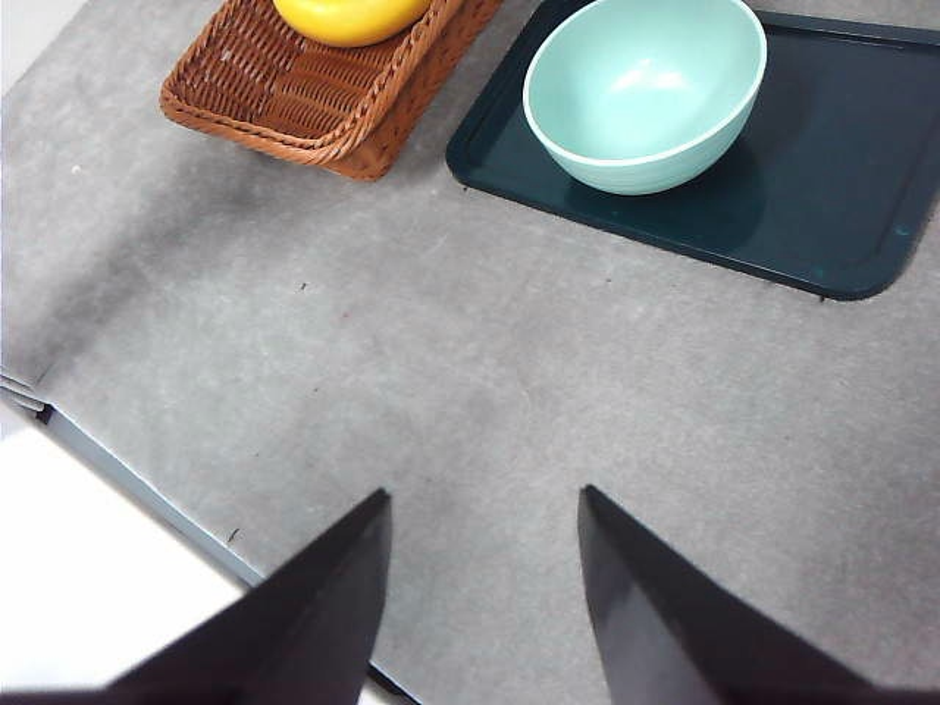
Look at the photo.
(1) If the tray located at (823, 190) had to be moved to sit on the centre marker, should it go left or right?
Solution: left
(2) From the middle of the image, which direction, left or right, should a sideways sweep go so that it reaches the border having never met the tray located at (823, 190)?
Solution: left
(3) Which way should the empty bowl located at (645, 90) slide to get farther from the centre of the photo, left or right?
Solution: right
